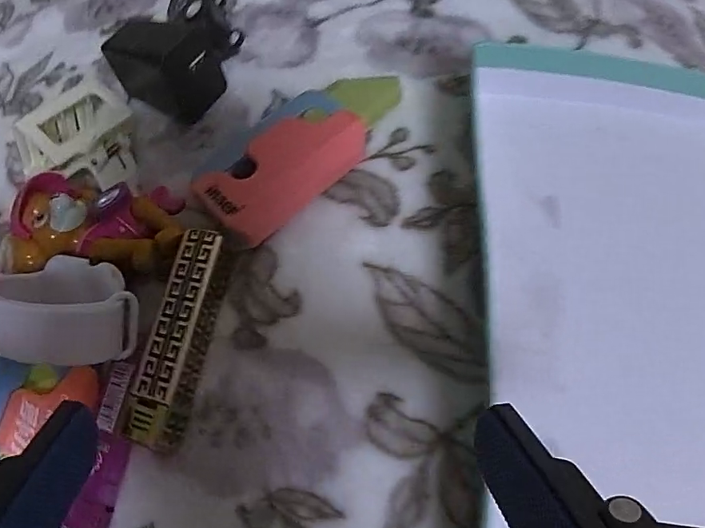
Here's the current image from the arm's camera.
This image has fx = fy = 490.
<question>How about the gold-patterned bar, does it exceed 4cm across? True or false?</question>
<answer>false</answer>
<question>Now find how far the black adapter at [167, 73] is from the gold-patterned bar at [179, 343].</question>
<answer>11.4cm</answer>
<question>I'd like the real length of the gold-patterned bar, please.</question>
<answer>7.8cm</answer>
